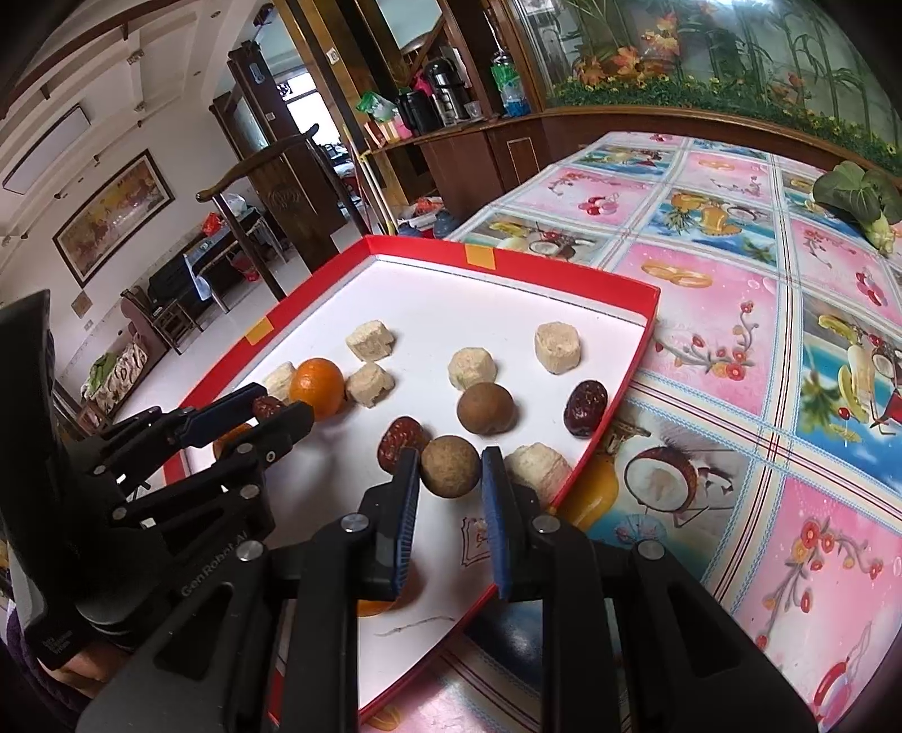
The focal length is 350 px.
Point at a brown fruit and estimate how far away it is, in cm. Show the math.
Location: (449, 464)
Edges: (450, 435), (450, 498)
Size in pixels = 498 - 435 = 63 px
Real size: about 2.1 cm
Depth = focal length * real size / size in pixels = 350 * 2.1 / 63 = 11.7 cm
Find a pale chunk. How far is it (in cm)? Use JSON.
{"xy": [556, 339], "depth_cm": 16.2}
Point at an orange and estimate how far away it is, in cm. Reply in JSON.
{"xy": [317, 383], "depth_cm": 16.9}
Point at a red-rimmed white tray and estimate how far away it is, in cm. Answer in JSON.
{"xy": [443, 299], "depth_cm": 23.2}
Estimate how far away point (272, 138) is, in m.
2.479
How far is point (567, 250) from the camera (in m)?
0.247
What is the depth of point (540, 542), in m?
0.070
